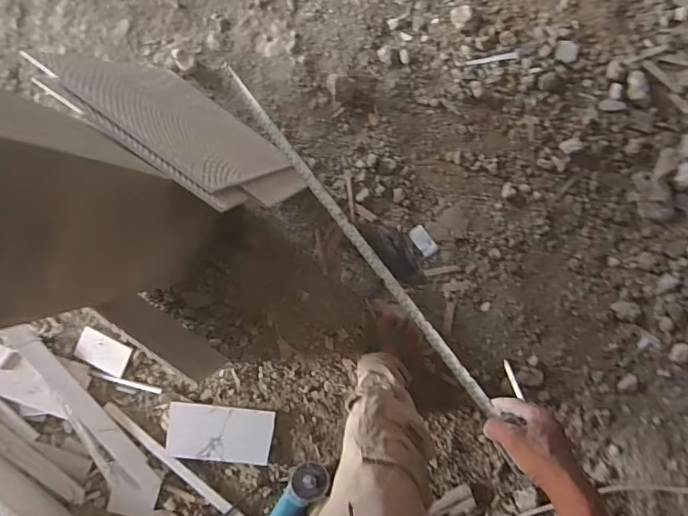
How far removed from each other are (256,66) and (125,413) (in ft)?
2.98

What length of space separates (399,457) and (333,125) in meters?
0.79

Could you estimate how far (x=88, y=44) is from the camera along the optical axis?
46.40 inches

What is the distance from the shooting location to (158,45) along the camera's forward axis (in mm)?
1171

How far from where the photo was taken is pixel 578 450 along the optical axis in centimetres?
119.1

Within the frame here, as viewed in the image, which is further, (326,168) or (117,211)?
(326,168)

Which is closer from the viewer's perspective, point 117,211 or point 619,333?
point 117,211

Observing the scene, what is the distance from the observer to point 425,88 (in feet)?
3.84

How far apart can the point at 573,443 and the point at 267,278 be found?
2.840 ft

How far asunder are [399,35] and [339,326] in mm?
733

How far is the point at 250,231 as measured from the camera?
114.0 cm

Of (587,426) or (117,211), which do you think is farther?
(587,426)

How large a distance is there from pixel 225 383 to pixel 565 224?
926mm

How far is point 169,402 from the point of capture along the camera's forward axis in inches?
46.96

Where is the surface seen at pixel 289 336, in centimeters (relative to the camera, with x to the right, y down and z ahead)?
(-13.1, 19.0, 118.7)

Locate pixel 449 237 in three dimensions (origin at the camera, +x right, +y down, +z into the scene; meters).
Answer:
(0.262, -0.052, 1.174)

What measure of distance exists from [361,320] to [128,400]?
60.8 cm

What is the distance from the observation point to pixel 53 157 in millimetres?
500

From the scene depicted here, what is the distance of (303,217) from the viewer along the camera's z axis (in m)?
1.16

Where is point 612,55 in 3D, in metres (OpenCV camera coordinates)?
(0.665, -0.503, 1.151)

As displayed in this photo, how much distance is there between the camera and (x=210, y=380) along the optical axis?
3.923ft
